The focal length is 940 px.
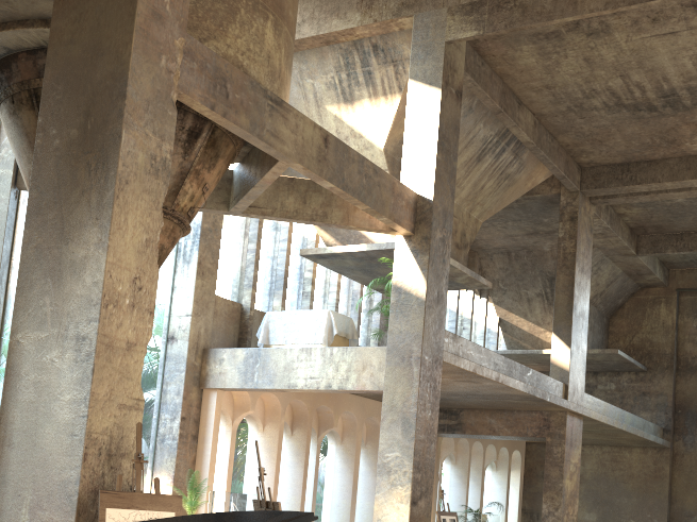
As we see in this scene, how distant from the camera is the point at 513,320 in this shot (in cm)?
2775

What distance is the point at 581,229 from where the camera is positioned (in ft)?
69.4

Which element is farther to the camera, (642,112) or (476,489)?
(476,489)

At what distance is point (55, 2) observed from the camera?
29.7ft

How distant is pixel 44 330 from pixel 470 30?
9158 millimetres

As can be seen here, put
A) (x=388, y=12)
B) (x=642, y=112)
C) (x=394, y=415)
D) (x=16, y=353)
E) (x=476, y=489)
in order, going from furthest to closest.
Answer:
(x=476, y=489) → (x=642, y=112) → (x=388, y=12) → (x=394, y=415) → (x=16, y=353)

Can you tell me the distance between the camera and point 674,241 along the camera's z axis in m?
25.2

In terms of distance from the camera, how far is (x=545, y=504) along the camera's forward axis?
19.6 metres

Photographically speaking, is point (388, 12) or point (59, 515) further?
point (388, 12)

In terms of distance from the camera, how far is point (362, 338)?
63616mm

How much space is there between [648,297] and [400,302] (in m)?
16.9

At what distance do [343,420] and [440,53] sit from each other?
8.77m

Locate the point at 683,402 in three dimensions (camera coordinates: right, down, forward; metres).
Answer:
(10.16, 4.26, 27.79)

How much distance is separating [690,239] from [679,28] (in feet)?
36.0

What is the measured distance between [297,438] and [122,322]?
1124 centimetres

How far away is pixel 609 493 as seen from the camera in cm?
2786

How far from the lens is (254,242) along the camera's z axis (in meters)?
18.0

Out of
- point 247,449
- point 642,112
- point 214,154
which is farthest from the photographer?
point 247,449

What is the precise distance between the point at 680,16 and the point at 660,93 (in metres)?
2.69

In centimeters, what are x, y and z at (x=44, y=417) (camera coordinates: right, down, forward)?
(-256, 131, 782)

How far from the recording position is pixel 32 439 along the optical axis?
7829 mm

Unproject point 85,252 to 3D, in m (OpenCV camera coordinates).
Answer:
(-2.22, -0.06, 8.04)

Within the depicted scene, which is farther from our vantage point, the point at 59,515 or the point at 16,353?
the point at 16,353
